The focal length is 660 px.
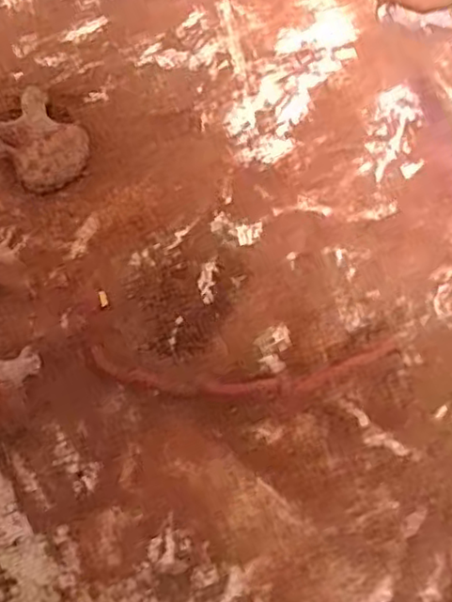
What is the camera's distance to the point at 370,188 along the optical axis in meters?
0.599

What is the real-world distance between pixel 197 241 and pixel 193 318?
7.2 centimetres

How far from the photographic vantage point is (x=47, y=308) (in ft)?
1.847

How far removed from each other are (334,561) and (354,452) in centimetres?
7.9

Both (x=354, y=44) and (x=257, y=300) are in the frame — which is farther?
(x=354, y=44)

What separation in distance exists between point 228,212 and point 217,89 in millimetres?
136

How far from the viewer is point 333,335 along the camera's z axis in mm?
556

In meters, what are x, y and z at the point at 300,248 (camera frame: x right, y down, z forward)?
(0.065, -0.049, 0.581)

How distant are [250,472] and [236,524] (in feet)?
0.125

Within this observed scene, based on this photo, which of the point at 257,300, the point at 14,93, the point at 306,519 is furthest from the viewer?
the point at 14,93

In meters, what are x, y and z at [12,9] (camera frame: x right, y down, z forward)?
(-0.229, -0.314, 0.672)

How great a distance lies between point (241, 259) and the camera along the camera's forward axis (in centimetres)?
57.9

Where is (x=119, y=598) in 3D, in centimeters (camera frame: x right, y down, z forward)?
(-7.7, 21.2, 49.7)

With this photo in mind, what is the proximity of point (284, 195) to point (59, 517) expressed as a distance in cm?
32.7

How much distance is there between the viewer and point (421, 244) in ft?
1.905

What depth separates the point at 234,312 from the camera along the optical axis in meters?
0.562

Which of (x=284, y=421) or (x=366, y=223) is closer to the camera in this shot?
(x=284, y=421)

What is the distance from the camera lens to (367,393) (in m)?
0.538

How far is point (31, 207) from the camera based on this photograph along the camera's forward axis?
0.598m

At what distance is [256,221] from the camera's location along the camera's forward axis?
1.939ft

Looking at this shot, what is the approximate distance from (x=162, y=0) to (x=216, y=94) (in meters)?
0.139

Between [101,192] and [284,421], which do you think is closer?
[284,421]

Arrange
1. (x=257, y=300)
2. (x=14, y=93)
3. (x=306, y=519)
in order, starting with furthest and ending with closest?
(x=14, y=93) → (x=257, y=300) → (x=306, y=519)
